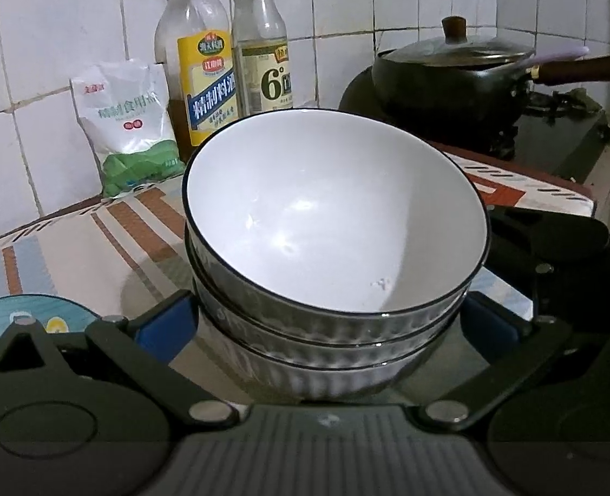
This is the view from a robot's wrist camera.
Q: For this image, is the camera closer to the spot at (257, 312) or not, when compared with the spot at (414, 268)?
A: Yes
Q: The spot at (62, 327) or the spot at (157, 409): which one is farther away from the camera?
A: The spot at (62, 327)
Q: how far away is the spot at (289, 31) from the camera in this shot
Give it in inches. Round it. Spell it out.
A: Twenty-one inches
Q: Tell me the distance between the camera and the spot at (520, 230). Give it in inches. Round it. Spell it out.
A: Seven inches
